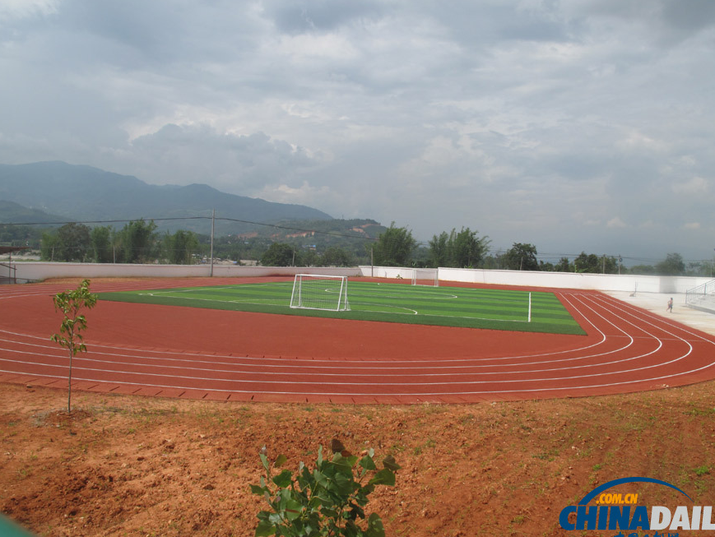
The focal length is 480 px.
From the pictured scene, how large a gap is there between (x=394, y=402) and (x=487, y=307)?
746 inches

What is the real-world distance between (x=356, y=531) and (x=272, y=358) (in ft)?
32.7

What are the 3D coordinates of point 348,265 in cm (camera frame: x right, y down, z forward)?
(-130, -45, 6880)

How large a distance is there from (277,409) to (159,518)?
11.0 feet

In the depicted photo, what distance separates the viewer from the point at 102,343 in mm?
12898

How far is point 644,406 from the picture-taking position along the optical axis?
7.90 meters

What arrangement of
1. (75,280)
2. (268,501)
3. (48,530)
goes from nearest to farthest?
(268,501) → (48,530) → (75,280)

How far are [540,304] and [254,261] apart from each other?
57359 mm

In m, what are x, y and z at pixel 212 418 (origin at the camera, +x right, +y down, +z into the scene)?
(-2.14, 2.23, 7.10)

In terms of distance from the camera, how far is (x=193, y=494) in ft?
16.3

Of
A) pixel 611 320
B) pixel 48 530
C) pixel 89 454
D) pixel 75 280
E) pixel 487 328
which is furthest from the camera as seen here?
pixel 75 280

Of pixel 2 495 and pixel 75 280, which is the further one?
pixel 75 280

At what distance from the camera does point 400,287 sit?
4049 cm

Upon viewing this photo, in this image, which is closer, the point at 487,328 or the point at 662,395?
the point at 662,395

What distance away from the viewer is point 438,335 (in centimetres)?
1610

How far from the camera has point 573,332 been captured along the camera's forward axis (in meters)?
17.7

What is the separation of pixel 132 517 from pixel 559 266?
66.1 m

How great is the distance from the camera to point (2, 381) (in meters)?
9.00

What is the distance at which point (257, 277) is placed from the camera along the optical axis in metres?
48.3

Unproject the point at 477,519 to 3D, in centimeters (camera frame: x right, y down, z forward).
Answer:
(115, 241, 463)

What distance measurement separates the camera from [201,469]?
18.0 ft

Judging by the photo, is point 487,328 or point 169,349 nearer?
point 169,349

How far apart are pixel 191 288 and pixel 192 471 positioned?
1114 inches
